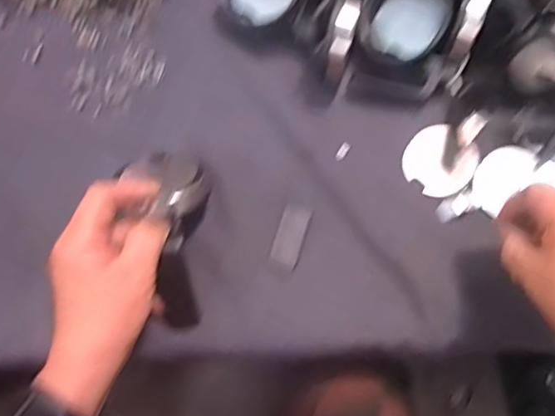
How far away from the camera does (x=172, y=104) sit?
48.7cm

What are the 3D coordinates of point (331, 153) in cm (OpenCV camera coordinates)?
(4.5, -4.5, 47.6)

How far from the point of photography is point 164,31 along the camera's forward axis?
1.703ft

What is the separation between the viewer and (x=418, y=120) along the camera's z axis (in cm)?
48.5

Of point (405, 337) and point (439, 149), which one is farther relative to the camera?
point (439, 149)

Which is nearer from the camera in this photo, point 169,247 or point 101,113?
point 169,247

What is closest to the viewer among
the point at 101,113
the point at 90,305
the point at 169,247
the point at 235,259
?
the point at 90,305

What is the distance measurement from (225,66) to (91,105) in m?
0.116

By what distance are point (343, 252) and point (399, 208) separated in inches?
2.37

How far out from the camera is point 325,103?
0.495 meters

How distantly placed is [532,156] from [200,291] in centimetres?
28.5

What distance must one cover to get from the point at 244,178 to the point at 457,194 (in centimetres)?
16.9

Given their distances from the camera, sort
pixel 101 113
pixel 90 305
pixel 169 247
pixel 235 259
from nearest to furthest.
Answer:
pixel 90 305, pixel 169 247, pixel 235 259, pixel 101 113

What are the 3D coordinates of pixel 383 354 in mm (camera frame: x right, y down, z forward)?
(78, 108, 418)

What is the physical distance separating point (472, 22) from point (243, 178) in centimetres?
21.6

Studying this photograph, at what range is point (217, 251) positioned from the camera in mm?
432

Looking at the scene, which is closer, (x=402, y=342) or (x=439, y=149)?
(x=402, y=342)

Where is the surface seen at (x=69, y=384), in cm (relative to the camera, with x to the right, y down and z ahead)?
(-12.2, 10.4, 33.8)

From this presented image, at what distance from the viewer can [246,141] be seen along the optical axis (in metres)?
0.477

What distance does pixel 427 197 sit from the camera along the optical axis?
1.504 ft

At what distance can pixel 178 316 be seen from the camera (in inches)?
16.22

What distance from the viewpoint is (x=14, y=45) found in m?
0.507

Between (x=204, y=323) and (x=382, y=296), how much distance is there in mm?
130
